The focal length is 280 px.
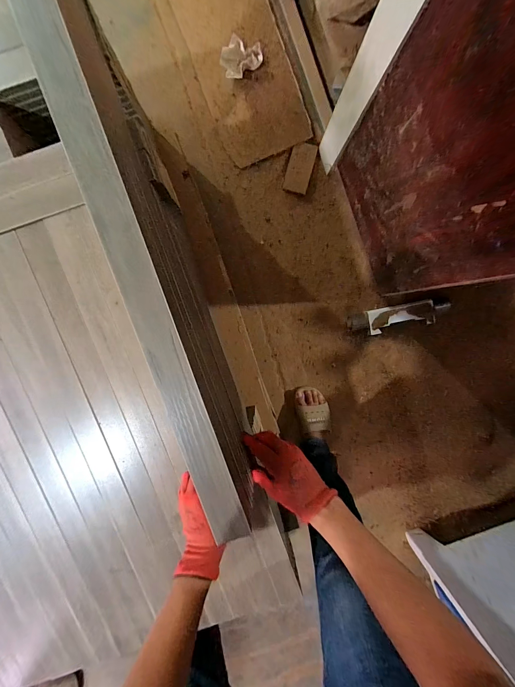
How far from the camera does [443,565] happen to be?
85.1 centimetres

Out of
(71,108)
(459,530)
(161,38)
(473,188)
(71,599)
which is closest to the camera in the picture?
(71,108)

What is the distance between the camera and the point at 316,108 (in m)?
0.832

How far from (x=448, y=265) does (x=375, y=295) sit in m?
0.360

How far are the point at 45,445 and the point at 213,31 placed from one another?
1150mm

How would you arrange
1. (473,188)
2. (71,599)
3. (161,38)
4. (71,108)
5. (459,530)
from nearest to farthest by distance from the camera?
1. (71,108)
2. (473,188)
3. (71,599)
4. (161,38)
5. (459,530)

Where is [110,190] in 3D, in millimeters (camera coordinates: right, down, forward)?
(-153, -160, 292)

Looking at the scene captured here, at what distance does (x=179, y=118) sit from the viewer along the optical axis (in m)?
0.820

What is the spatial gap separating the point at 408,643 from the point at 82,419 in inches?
21.58

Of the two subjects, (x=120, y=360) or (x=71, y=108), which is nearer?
(x=71, y=108)

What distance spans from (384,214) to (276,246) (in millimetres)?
321

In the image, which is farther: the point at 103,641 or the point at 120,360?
the point at 103,641

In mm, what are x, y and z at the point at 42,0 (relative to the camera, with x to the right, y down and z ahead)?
(-204, -325, 266)

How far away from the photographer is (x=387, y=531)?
100.5 centimetres

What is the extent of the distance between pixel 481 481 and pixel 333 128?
4.152ft

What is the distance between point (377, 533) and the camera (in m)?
1.019

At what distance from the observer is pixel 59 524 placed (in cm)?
49.7

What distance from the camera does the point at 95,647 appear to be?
0.526m

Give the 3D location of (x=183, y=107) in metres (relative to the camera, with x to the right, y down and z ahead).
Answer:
(-0.217, -0.692, 0.820)

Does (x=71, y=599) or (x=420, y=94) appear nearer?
(x=420, y=94)

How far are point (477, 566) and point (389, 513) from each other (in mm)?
254

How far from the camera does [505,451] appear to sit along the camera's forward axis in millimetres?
1078

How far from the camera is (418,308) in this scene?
90.5cm
